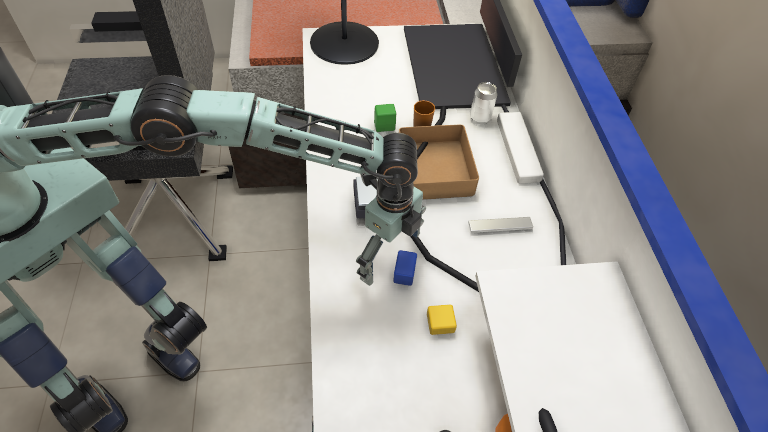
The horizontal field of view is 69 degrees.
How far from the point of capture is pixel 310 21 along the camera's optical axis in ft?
6.365

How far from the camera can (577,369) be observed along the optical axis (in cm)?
88.5

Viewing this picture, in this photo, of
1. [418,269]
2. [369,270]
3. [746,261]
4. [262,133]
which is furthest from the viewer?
[746,261]

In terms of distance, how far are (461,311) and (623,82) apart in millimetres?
1351

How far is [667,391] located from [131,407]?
1.507m

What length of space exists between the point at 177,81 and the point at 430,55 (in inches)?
36.25

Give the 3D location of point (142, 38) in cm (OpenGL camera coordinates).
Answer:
(-77.9, 57.3, -181.3)

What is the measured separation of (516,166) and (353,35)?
64.6 centimetres

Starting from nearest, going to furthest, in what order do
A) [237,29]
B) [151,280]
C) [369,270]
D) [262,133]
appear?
[262,133] → [369,270] → [151,280] → [237,29]

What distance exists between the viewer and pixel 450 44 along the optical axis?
5.332 feet

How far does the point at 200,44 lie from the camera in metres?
1.650

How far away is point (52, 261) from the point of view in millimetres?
1201

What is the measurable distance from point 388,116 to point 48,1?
1955mm

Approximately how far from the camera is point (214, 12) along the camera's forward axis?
8.443ft

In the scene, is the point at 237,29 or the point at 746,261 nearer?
the point at 746,261

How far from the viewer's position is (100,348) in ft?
5.989

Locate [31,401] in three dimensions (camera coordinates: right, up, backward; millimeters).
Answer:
(-1075, -566, -1713)

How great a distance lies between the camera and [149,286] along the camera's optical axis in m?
1.320

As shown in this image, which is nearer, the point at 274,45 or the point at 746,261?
the point at 746,261

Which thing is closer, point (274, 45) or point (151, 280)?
point (151, 280)

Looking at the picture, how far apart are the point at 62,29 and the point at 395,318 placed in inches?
92.07

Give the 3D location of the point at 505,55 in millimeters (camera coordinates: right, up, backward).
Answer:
(312, 412, -1444)

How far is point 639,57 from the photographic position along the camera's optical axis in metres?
1.953
